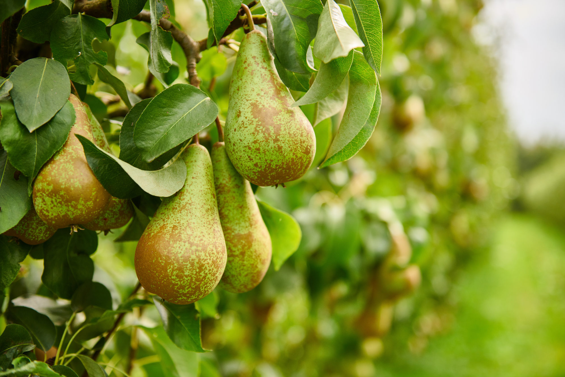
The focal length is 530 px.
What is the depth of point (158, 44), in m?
0.38
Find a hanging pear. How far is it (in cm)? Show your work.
Location: (265, 120)
Edges: (248, 15), (280, 183)
Apparent size = sqrt((280 - 248)^2 + (183 - 15)^2) = 171 px
Actual size ≈ 12.6 cm
Distance = focal length * actual size / apparent size = 530 * 12.6 / 171 = 39.1 cm
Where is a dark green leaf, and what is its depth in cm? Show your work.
Location: (355, 105)
Edges: (329, 164), (367, 64)
Apparent size = sqrt((367 - 329)^2 + (164 - 64)^2) = 107 px
Actual size ≈ 8.0 cm
Distance = focal length * actual size / apparent size = 530 * 8.0 / 107 = 39.6 cm
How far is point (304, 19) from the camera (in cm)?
39.7
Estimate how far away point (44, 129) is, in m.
0.36
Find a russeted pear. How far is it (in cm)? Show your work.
Location: (184, 237)
Edges: (171, 301), (202, 147)
Apparent size = sqrt((202 - 171)^2 + (301 - 147)^2) = 157 px
Actual size ≈ 11.0 cm
Distance = focal length * actual size / apparent size = 530 * 11.0 / 157 = 37.1 cm
